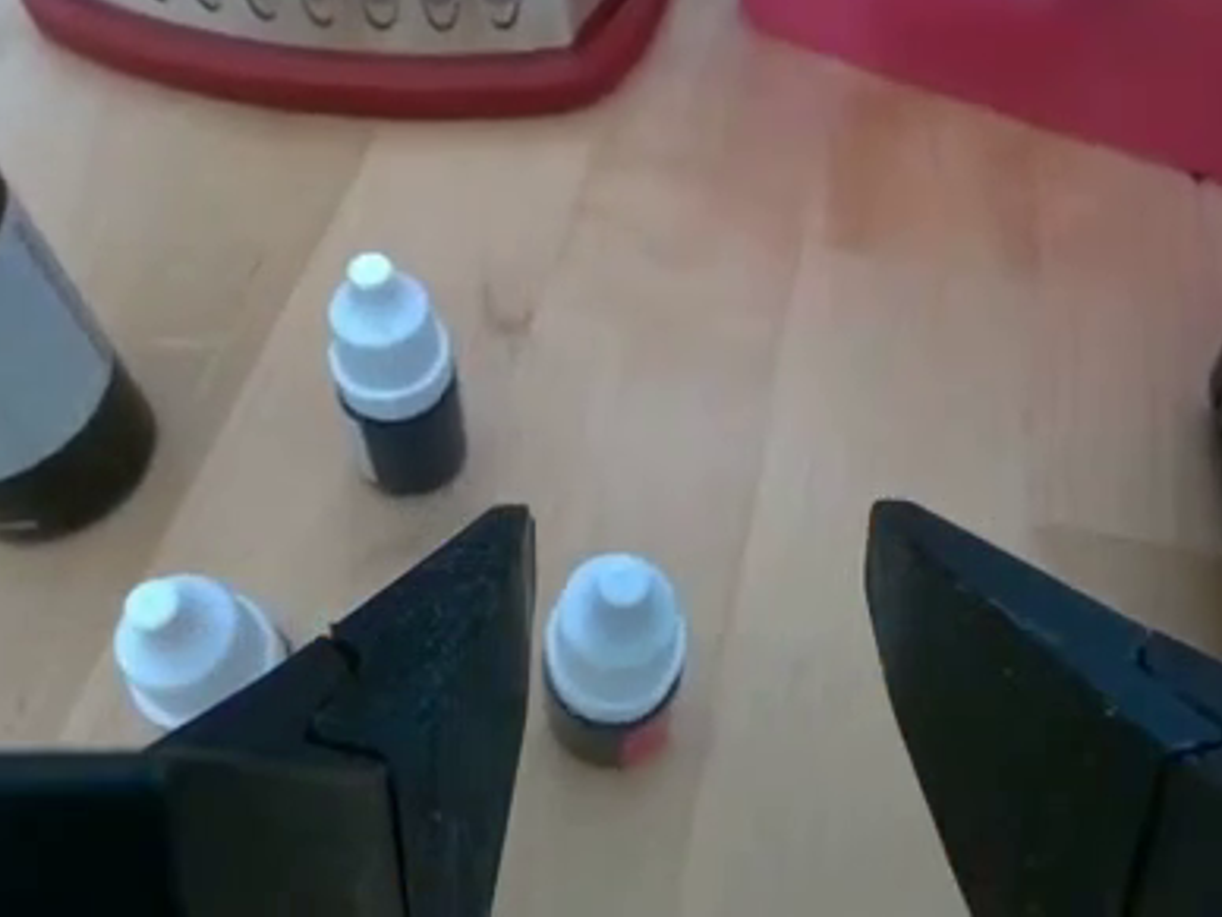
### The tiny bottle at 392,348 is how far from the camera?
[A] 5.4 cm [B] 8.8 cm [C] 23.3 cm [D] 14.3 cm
D

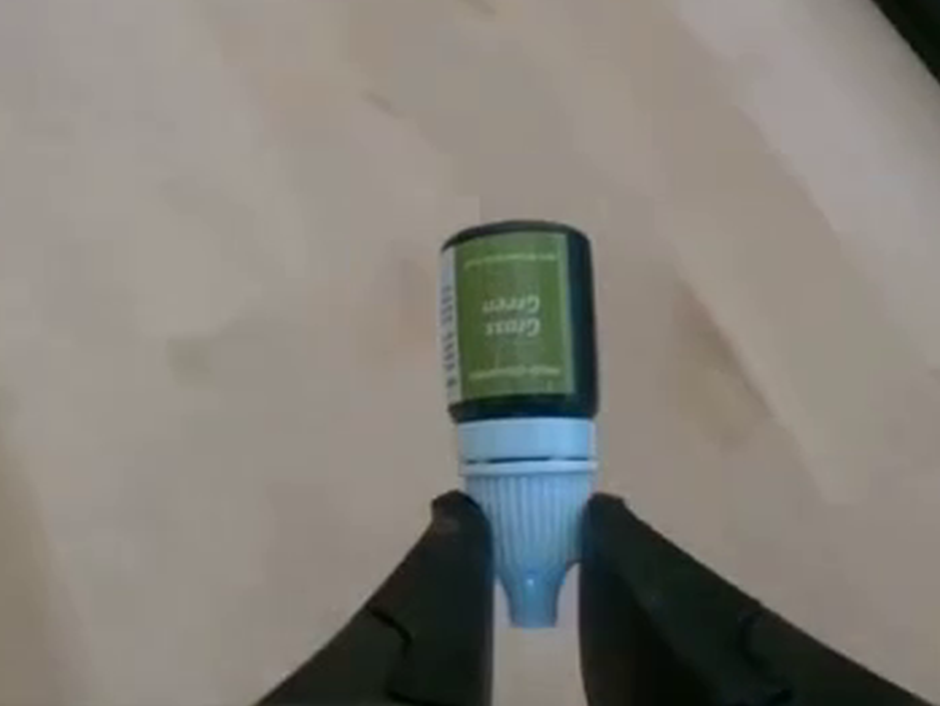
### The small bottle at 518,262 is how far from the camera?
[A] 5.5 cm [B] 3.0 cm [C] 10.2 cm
C

